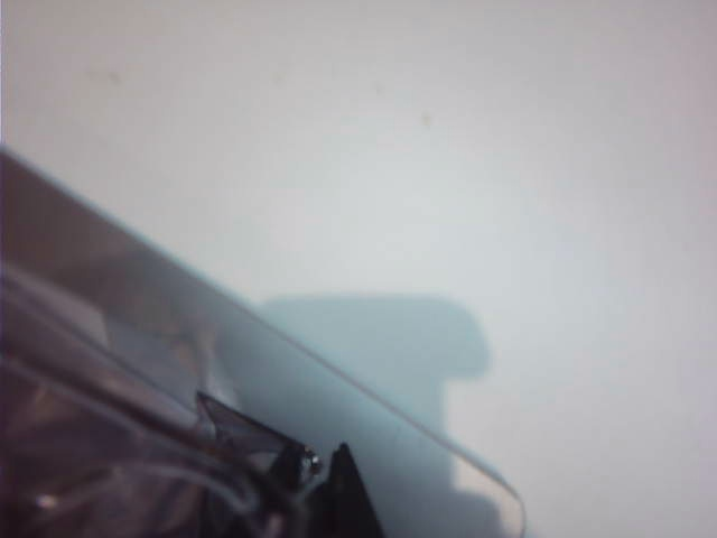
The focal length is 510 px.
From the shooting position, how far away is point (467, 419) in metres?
0.161

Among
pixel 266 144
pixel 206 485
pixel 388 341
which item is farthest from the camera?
pixel 266 144

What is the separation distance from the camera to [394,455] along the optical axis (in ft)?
0.461

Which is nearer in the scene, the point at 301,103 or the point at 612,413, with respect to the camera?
the point at 612,413

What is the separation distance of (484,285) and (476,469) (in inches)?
2.35

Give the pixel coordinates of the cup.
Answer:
(100, 448)

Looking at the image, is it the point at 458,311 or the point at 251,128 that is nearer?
the point at 458,311

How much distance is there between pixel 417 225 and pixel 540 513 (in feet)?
0.323

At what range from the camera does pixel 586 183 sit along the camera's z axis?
186 millimetres

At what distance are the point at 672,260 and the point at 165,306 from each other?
17.0cm

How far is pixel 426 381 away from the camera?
164 millimetres

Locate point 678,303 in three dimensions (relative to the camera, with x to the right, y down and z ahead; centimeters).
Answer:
(10.5, 1.2, 17.1)

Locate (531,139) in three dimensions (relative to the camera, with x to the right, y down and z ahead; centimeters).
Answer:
(6.2, -4.8, 19.1)

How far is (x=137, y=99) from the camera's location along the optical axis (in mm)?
199

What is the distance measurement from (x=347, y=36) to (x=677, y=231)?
14.4cm

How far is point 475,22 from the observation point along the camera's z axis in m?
0.208

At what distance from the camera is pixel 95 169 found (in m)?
0.189

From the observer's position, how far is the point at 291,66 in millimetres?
203
